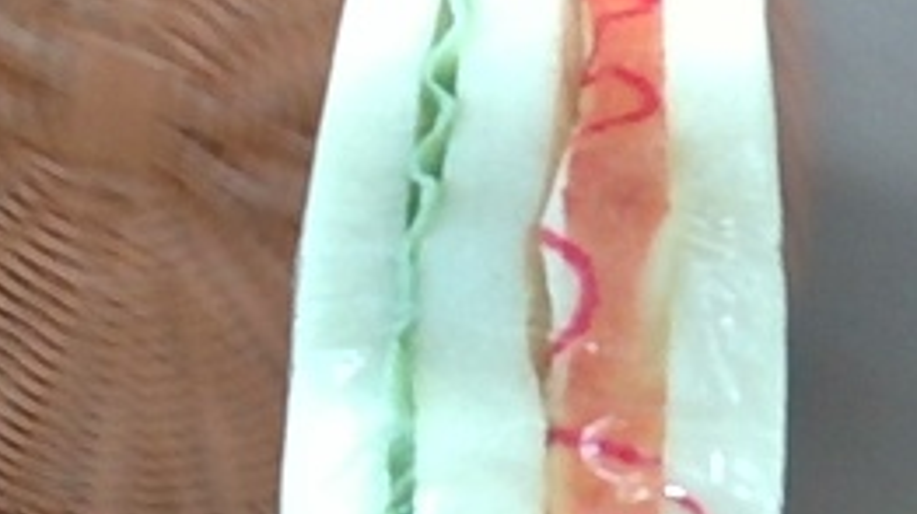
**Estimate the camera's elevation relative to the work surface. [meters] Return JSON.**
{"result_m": 0.317}

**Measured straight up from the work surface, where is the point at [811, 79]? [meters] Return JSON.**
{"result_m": 0.000}

